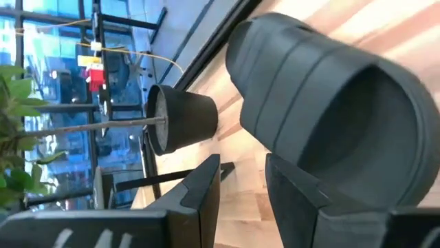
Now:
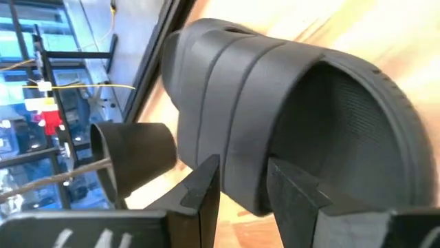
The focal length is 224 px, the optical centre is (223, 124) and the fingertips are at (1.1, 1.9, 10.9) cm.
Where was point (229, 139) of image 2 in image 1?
[285, 119]
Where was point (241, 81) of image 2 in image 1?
[307, 73]
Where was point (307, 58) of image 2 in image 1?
[363, 62]
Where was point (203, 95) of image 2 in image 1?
[273, 80]
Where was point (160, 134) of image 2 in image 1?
[206, 106]
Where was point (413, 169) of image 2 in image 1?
[420, 165]
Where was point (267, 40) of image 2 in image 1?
[332, 42]
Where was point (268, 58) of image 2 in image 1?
[333, 58]
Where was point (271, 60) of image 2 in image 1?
[335, 59]
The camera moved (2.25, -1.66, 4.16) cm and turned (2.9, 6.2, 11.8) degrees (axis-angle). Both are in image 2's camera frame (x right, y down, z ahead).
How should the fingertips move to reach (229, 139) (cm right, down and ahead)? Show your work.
In image 1: (285, 119)
Lens distortion: small
Corrected for the turn = (285, 119) rotated by (-2.9, -6.2, -11.8) degrees = (259, 120)
Parallax in x = 259 − 229 = 30 px
Pixels from centre = 259 − 223 = 36 px
Depth = (focal length × move right − pixels from centre × move ahead) ÷ parallax = (224 × 2.25 − 36 × 4.16) ÷ 30 = (504 − 149.76) ÷ 30 = 354.24 ÷ 30 = 11.8 cm
Right of the camera = (x − centre x) × depth ÷ focal length = (229 − 223) × 11.8 ÷ 224 = 0.3 cm
Down from the camera = (y − centre y) × depth ÷ focal length = (139 − 124) × 11.8 ÷ 224 = 0.8 cm
From the fingertips = (right, down, depth) − fingertips = (0.3, 0.8, 11.8) − (1.1, 1.9, 10.9) = (-0.8, -1.1, 0.9) cm
If I closed now, would that point be between the fingertips? maybe
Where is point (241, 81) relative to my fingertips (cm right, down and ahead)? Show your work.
In image 1: (307, 73)
Lens distortion: small
Corrected for the turn = (307, 73) rotated by (-2.9, -6.2, -11.8) degrees = (269, 73)
Parallax in x = 269 − 241 = 28 px
Pixels from centre = 269 − 223 = 46 px
Depth = (focal length × move right − pixels from centre × move ahead) ÷ parallax = (224 × 2.25 − 46 × 4.16) ÷ 28 = (504 − 191.36) ÷ 28 = 312.64 ÷ 28 = 11.2 cm
Right of the camera = (x − centre x) × depth ÷ focal length = (241 − 223) × 11.2 ÷ 224 = 0.9 cm
Down from the camera = (y − centre y) × depth ÷ focal length = (81 − 124) × 11.2 ÷ 224 = -2.1 cm
From the fingertips = (right, down, depth) − fingertips = (0.9, -2.1, 11.2) − (1.1, 1.9, 10.9) = (-0.2, -4.0, 0.3) cm
If I closed now, would that point be between the fingertips? no
